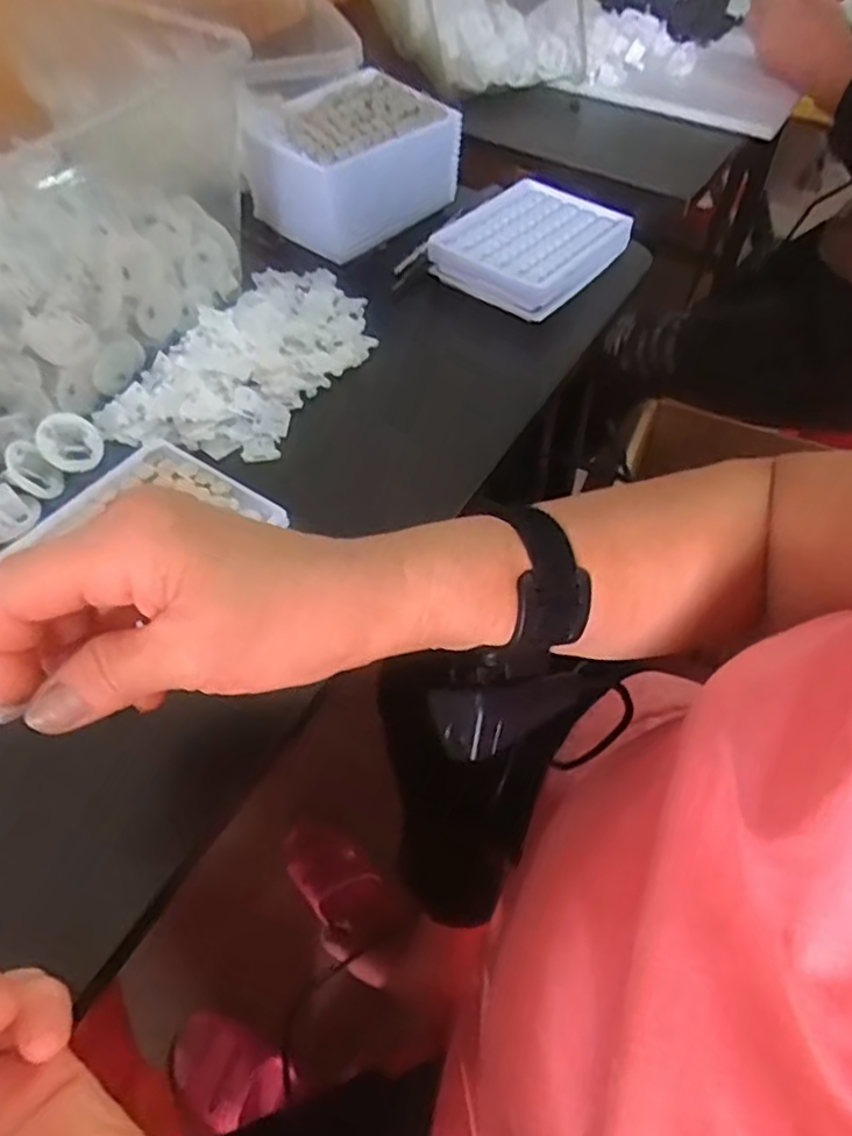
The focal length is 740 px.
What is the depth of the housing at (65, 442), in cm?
41.6
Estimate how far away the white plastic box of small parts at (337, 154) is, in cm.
54.4
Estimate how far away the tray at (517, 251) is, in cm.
54.4
